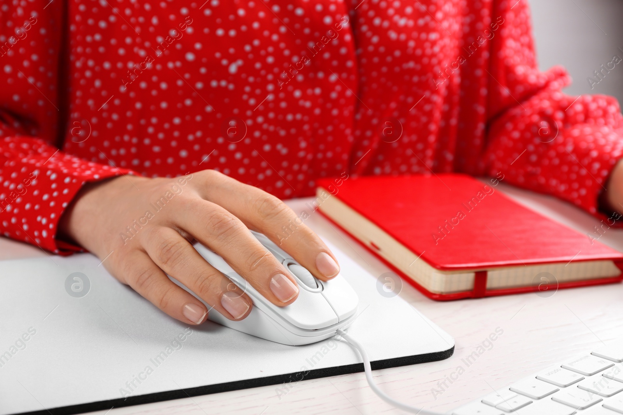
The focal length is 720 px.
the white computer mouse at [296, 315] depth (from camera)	31.2 cm
